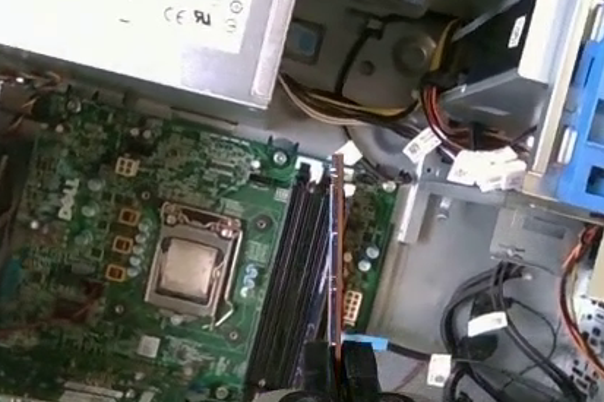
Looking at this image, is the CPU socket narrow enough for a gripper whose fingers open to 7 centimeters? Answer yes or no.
yes
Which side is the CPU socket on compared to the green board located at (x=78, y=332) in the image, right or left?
right
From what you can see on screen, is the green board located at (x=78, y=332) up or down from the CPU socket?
down
